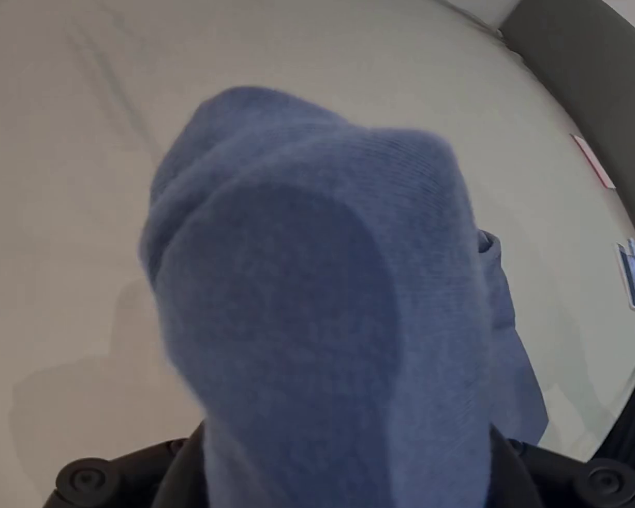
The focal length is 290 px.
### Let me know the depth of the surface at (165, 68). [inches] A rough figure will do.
8

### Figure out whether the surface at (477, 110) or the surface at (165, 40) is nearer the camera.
surface at (165, 40)

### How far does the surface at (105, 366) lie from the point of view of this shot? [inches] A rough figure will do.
5

